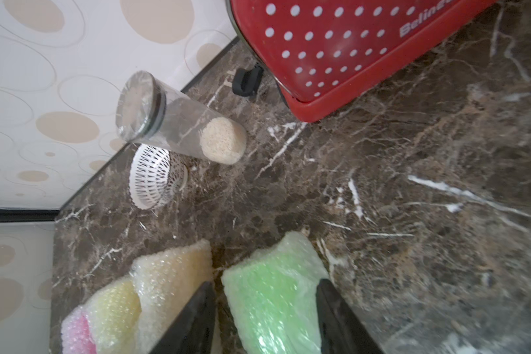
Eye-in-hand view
Operator: is the bubble wrap sheet at pixel x=79, y=347 left of the jaws
Robot: yes
Operator: depth of the bubble wrap sheet at pixel x=79, y=347
I need it in cm. A rough figure will do. Reply in plain English.
Robot: The bubble wrap sheet at pixel x=79, y=347 sits about 34 centimeters away.
Operator: From the tips of the fingers, how far forward along the approach axis is the bubble wrap tube at pixel x=269, y=284? I need it in cm. A rough figure will do. Reply in plain English.
Robot: About 7 centimeters, forward only.
Operator: Gripper aimed at the bubble wrap tube at pixel x=269, y=284, within 5 centimeters?
Robot: no
Operator: As seen by the hand camera, should the hand move up or down to line up on the bubble wrap sheet at pixel x=79, y=347? Reply in plain English.
Robot: Needs to go down.
